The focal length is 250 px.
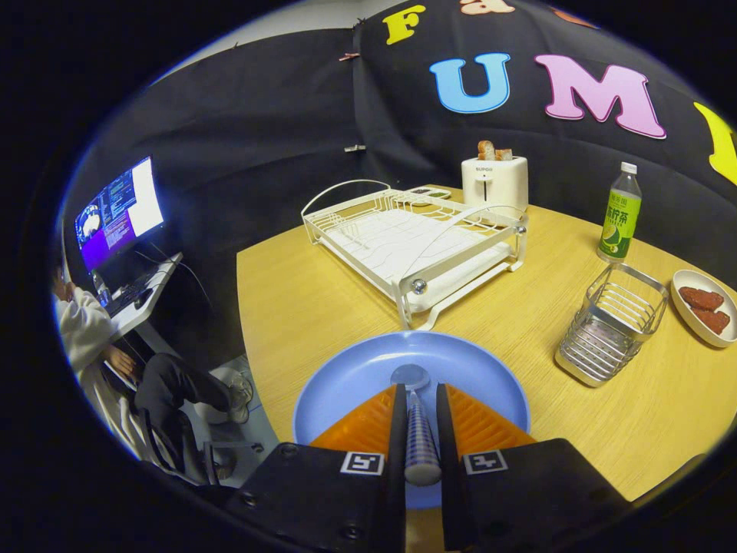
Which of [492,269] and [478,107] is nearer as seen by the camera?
[492,269]

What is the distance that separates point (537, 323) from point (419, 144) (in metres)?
0.909

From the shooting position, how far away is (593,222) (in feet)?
1.560

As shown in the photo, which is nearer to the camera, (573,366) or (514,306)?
(573,366)

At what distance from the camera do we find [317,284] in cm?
43.8

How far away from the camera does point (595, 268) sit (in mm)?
299

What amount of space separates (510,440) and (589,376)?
0.168 m

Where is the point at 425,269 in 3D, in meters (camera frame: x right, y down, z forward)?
(0.059, -0.009, 0.255)

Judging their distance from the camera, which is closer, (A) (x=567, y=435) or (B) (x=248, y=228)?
(A) (x=567, y=435)

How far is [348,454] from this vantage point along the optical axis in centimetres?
6.5

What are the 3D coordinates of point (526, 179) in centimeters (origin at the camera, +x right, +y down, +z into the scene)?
(33.5, -25.8, 43.9)

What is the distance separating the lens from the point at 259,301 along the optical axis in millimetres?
431

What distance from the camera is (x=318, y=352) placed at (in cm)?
28.9

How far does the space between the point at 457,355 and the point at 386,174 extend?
1058 millimetres

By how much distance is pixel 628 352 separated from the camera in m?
0.107

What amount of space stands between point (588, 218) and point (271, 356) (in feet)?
2.691

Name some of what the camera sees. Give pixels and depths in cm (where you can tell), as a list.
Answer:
- blue plate [343, 385]: 21.9 cm
- metal wire basket [612, 326]
- monitor [118, 212]
- white toaster [495, 181]: 41.0 cm
- person [90, 322]
- white wire dish rack [418, 246]

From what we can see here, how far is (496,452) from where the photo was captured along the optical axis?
55mm
